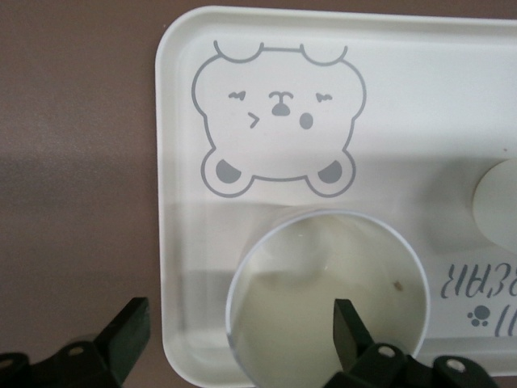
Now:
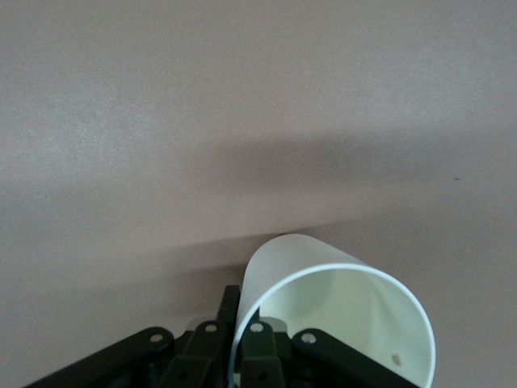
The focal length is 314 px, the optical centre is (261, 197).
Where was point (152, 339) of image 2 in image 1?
on the gripper
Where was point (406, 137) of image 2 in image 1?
out of view
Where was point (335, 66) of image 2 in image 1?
out of view
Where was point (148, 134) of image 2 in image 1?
out of view
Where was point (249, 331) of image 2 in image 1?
on the gripper
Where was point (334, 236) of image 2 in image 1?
out of view
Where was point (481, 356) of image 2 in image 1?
out of view
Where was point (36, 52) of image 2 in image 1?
out of view
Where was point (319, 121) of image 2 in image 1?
out of view
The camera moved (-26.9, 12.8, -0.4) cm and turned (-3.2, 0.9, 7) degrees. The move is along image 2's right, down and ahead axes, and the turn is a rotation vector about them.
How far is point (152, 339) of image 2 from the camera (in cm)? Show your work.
Match in image 1: it moves with the camera, so can't triangulate
Estimated depth ≈ 11.1 cm
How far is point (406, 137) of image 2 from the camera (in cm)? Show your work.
Match in image 1: out of view, so can't triangulate
Estimated depth ≈ 19.4 cm
